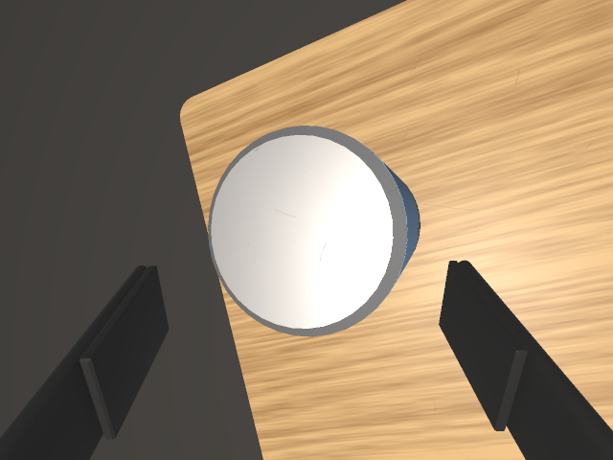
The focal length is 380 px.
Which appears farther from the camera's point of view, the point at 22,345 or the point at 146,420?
the point at 22,345

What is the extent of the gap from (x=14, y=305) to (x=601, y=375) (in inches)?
17.19

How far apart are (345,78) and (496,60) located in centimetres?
8.4

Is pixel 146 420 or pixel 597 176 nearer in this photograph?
pixel 597 176

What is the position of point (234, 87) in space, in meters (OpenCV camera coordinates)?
(-0.049, -0.097, 0.257)

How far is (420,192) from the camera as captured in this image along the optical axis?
0.220 metres

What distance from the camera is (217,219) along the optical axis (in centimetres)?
13.8

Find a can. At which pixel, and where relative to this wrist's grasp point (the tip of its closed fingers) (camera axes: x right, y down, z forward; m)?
(310,230), offset (0.002, -0.019, 0.015)

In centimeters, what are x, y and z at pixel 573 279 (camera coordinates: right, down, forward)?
(13.9, 2.6, 19.7)

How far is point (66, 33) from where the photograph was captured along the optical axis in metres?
0.304

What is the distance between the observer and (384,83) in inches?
8.82

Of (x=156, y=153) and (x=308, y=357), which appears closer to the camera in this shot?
(x=308, y=357)

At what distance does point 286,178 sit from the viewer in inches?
5.07

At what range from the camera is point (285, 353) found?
25.2cm

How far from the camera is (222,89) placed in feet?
0.852

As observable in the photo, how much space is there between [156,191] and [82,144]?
0.268ft

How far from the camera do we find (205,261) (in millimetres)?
270

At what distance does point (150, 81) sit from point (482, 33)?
8.80 inches
